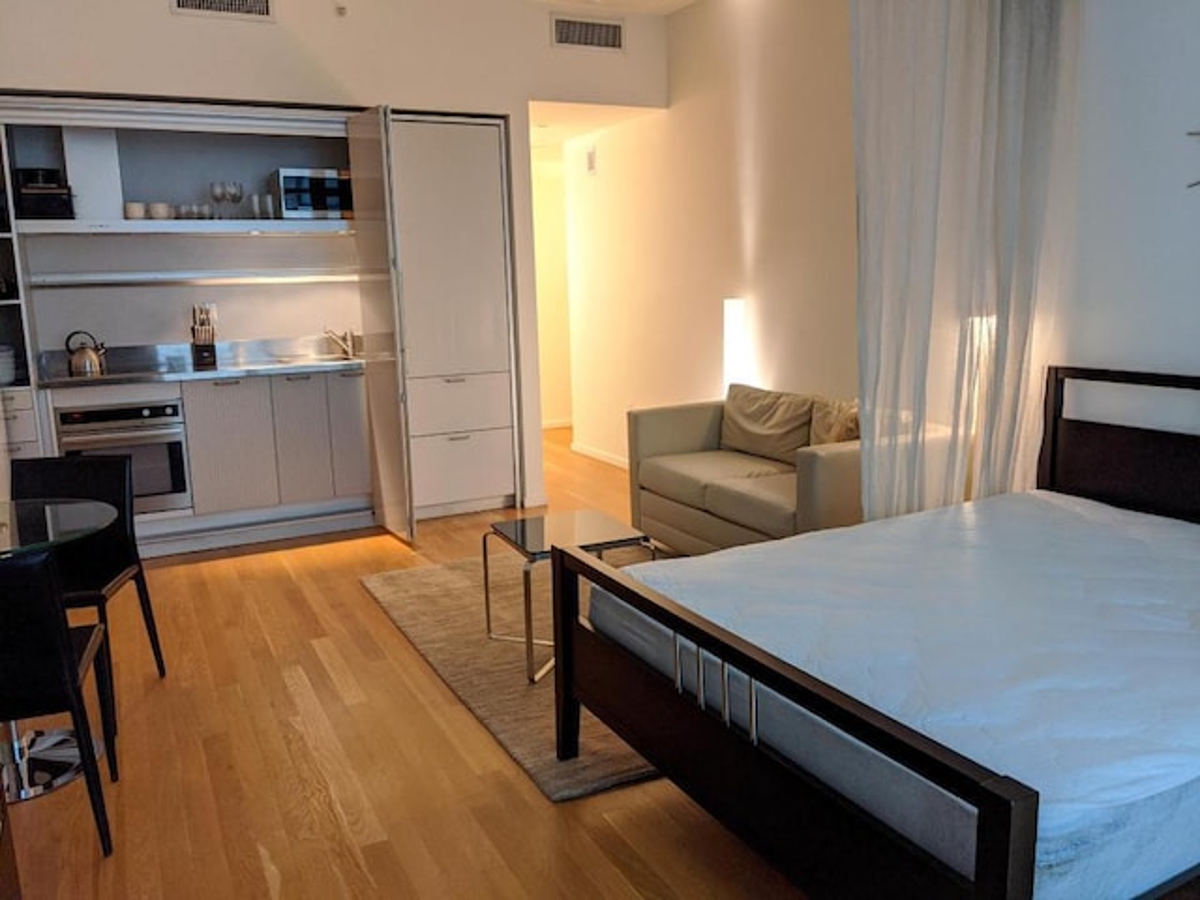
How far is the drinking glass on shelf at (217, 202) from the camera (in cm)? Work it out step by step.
Endpoints: (218, 182), (217, 219)
Real span ~ 20.5 cm
Span in the image = sqrt((218 - 217)**2 + (219 - 182)**2) = 37 px
Focal length ~ 960 px
Depth = focal length * real span / span in the image = 960 * 20.5 / 37 = 531.9 cm
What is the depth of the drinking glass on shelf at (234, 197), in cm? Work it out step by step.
Endpoints: (234, 181), (234, 218)
Real span ~ 20.3 cm
Span in the image = 218 - 181 = 37 px
Depth = focal length * real span / span in the image = 960 * 20.3 / 37 = 526.7 cm
